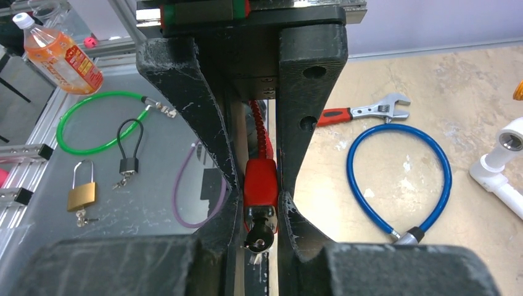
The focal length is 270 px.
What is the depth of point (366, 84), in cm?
60.2
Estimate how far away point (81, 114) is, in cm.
66.7
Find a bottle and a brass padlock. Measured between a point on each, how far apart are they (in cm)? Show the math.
Bottle: at (55, 53), depth ≈ 58.5 cm
Brass padlock: at (82, 193), depth ≈ 53.2 cm
Difference across the image ≈ 31.6 cm
Depth difference = 58.5 − 53.2 = 5.3 cm
Total distance = √(difference across the image² + depth difference²) = √(31.6² + 5.3²) = 32.0 cm
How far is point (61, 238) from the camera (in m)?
0.504
